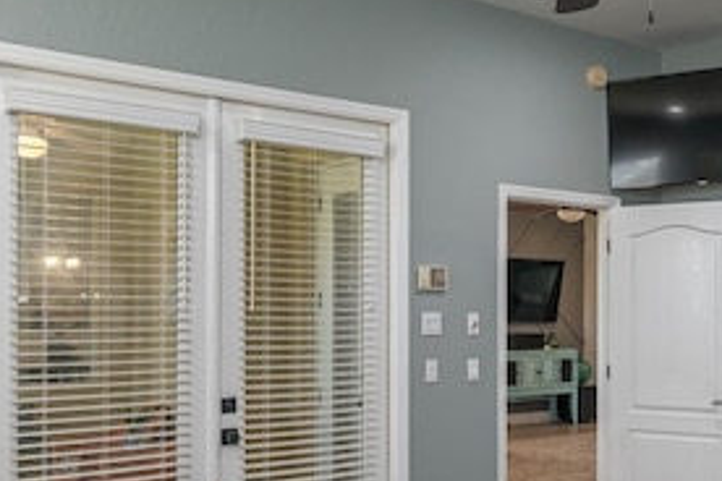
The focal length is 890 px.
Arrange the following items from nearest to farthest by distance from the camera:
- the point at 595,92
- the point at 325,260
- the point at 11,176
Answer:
the point at 11,176
the point at 325,260
the point at 595,92

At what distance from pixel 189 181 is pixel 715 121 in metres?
2.89

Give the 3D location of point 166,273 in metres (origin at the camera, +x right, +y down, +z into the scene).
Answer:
(-0.79, 0.15, 3.90)

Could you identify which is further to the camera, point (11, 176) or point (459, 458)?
point (459, 458)

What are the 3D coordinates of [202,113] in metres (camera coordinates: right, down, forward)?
(-0.64, -0.52, 4.02)

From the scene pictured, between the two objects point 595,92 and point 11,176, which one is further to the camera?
point 595,92

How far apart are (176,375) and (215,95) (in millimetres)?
1197

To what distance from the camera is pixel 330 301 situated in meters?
4.28

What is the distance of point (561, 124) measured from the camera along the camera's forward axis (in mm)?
5017

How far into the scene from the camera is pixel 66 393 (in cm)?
365

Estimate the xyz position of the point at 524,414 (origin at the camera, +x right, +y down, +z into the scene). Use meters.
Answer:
(2.05, 2.19, 10.89)

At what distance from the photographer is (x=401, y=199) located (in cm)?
440

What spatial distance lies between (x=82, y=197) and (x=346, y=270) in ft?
3.91

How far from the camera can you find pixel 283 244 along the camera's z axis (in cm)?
418

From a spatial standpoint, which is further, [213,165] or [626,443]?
[626,443]

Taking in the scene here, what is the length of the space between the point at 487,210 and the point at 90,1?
2.05m

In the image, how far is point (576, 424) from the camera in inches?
409

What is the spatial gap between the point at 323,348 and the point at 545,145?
5.73 ft

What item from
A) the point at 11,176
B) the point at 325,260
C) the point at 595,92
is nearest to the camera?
the point at 11,176

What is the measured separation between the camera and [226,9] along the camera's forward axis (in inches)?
161

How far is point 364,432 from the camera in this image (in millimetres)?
4275

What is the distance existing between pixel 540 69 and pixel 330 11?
128 centimetres

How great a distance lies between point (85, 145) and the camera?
3794 mm
